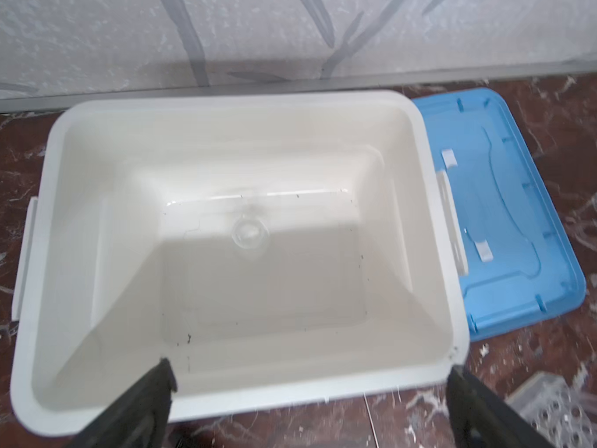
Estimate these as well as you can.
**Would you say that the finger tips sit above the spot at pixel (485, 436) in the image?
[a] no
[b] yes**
b

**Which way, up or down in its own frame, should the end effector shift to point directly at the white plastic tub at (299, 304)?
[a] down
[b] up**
a

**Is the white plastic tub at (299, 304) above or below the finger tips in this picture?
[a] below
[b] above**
b

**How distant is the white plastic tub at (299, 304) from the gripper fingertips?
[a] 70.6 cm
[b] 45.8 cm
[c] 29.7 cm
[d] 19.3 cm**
c

